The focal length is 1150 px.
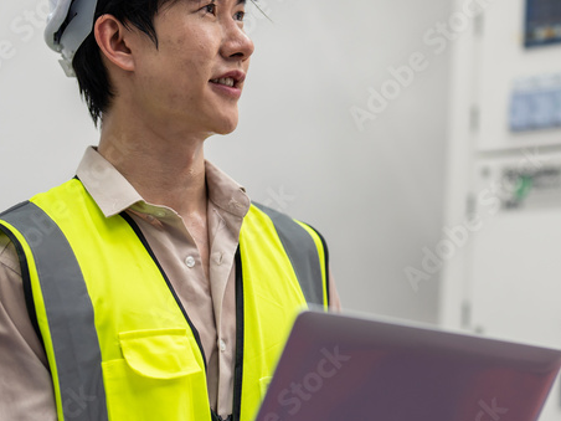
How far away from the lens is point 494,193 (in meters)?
2.99

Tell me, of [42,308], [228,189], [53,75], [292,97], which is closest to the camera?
[42,308]

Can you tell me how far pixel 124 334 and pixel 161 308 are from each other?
2.3 inches

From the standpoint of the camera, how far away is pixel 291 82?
319 centimetres

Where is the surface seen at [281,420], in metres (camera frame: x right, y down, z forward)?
(0.00, 0.18, 0.96)

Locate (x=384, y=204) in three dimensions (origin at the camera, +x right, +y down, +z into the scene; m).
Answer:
(0.32, -0.02, 3.51)

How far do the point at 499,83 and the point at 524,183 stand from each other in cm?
28

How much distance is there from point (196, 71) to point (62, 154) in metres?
1.27

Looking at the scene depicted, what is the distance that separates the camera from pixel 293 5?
127 inches

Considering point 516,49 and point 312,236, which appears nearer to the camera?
point 312,236

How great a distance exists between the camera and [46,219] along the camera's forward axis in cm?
130

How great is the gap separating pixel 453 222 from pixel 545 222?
26 cm

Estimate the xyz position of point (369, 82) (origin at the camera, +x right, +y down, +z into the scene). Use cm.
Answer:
(27, -38, 347)

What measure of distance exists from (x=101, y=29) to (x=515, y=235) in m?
1.75

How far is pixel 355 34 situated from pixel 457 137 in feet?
1.73

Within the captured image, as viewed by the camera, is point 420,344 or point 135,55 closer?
point 420,344

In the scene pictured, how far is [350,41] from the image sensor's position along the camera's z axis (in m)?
3.39

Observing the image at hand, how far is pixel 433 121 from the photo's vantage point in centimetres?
373

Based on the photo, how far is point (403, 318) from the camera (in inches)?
140

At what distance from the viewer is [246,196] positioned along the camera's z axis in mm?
1450

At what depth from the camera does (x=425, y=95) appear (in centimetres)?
369

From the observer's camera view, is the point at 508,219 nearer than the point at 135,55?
No

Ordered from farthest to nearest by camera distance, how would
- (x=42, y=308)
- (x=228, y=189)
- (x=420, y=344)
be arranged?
(x=228, y=189)
(x=42, y=308)
(x=420, y=344)
